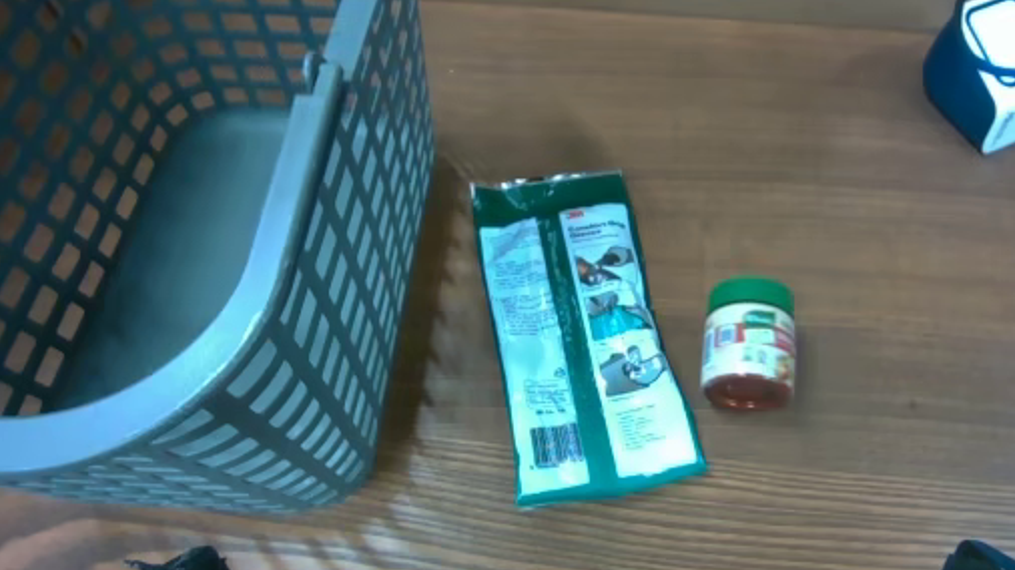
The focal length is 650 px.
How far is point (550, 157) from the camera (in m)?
0.613
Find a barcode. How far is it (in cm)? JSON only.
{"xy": [554, 440], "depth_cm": 47.2}
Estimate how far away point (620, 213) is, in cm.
56.4
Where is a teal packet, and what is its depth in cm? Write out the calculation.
Pixel: (598, 412)
Opposite edges: (499, 348), (654, 324)
Size in pixels = sqrt((654 - 499)**2 + (348 - 324)**2) = 157 px
True size ~ 12.2 cm
Depth = focal length * true size / size in pixels = 650 * 12.2 / 157 = 50.5 cm
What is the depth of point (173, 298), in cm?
51.8
